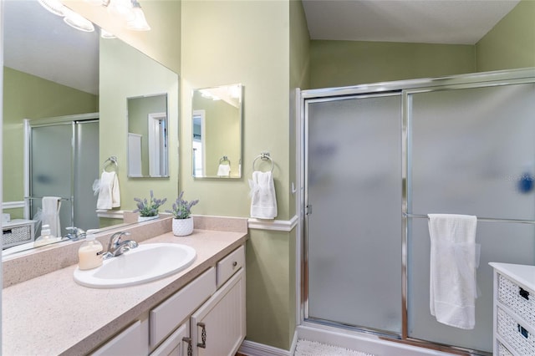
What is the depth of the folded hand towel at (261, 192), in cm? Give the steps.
Edge pixels: (262, 171), (264, 219)
True size ≈ 30.7 cm
Apparent size = √((264 - 262)² + (219 - 171)²) = 48 px
Focal length ≈ 250 px
Depth = focal length × true size / apparent size = 250 × 30.7 / 48 = 159.9 cm
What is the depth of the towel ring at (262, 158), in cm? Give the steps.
Edge pixels: (252, 163), (274, 163)
True size ≈ 14.7 cm
Apparent size = 274 - 252 = 22 px
Depth = focal length × true size / apparent size = 250 × 14.7 / 22 = 167.0 cm
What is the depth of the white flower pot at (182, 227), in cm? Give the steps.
Edge pixels: (172, 226), (193, 226)
True size ≈ 14.2 cm
Apparent size = 193 - 172 = 21 px
Depth = focal length × true size / apparent size = 250 × 14.2 / 21 = 169.0 cm
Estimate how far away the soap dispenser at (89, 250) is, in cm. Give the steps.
Edge pixels: (90, 234), (90, 269)
True size ≈ 15.4 cm
Apparent size = 269 - 234 = 35 px
Depth = focal length × true size / apparent size = 250 × 15.4 / 35 = 110.0 cm
